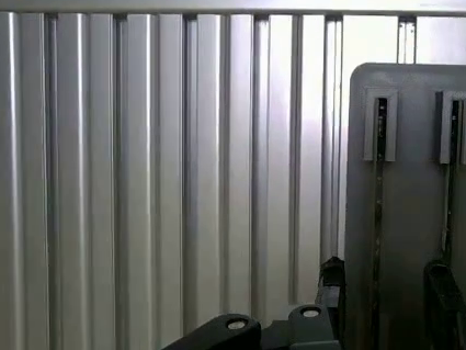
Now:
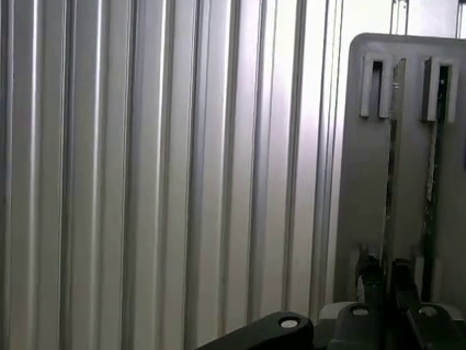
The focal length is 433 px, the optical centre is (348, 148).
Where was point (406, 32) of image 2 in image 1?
[414, 59]
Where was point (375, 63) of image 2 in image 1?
[379, 99]
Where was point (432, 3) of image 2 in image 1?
[443, 26]
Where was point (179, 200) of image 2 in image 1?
[172, 251]
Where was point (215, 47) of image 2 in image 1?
[205, 84]
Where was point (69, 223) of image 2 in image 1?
[58, 277]
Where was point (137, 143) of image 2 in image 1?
[126, 190]
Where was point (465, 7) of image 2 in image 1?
out of view
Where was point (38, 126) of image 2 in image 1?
[22, 176]
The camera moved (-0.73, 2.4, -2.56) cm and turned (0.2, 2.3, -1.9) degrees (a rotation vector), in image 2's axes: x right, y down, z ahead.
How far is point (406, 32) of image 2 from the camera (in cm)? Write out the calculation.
Match in image 1: (414, 59)
Lens distortion: small
Without the rotation = (414, 59) rotated by (-0.2, -2.3, 1.9) degrees = (399, 63)
Parallax in y = 63 - 32 = 31 px
Pixels from centre = 63 - 148 = -85 px
Depth = (focal length * move down - pixels from centre * move ahead) / parallax = (433 * 2.4 - (-85) * (-2.56)) / 31 = (1039.2 - 217.6) / 31 = 821.6 / 31 = 26.5 cm
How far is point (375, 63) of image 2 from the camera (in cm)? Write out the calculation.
Match in image 1: (379, 99)
Lens distortion: small
Without the rotation = (379, 99) rotated by (-0.2, -2.3, 1.9) degrees = (363, 101)
Parallax in y = 101 - 63 = 38 px
Pixels from centre = 101 - 148 = -47 px
Depth = (focal length * move down - pixels from centre * move ahead) / parallax = (433 * 2.4 - (-47) * (-2.56)) / 38 = (1039.2 - 120.32) / 38 = 918.88 / 38 = 24.2 cm
